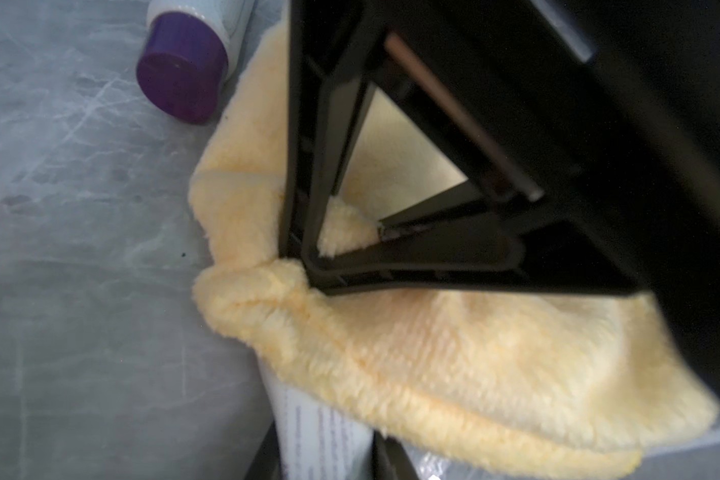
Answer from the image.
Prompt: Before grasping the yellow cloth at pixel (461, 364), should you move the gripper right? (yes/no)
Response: Yes

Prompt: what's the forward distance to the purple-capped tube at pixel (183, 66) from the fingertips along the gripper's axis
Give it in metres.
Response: Approximately 0.059 metres.

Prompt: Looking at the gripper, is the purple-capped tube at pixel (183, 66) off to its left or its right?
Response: left

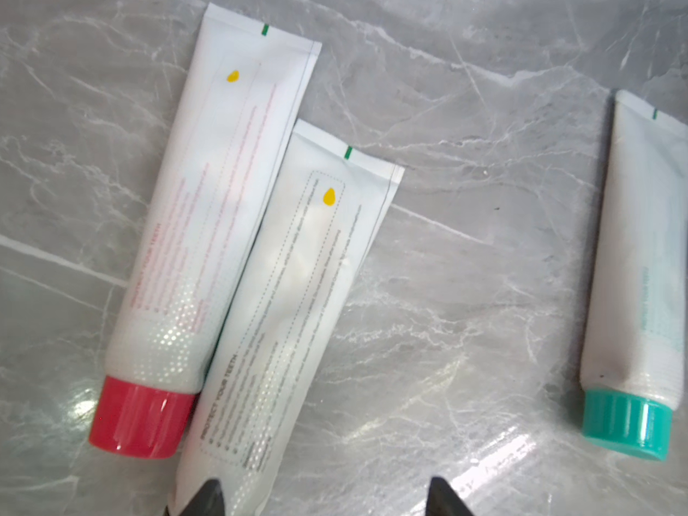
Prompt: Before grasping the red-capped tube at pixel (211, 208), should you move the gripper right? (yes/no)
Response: No

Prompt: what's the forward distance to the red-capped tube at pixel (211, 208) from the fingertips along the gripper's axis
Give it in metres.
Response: Approximately 0.070 metres.

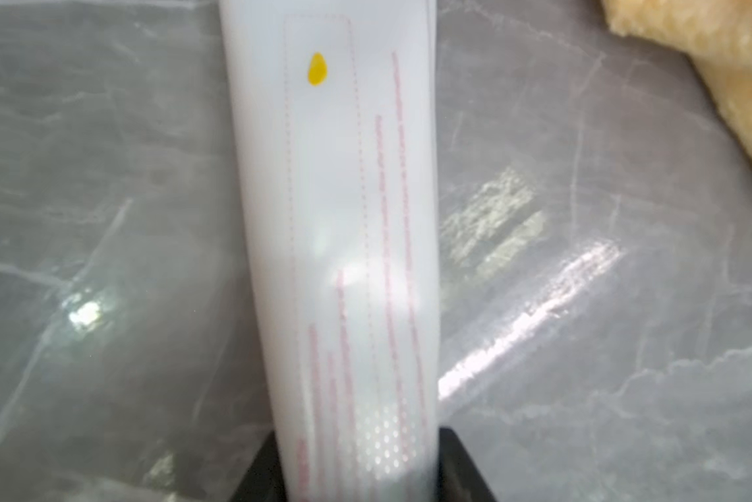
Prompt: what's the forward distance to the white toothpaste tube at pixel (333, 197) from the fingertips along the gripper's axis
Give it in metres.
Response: Approximately 0.021 metres.

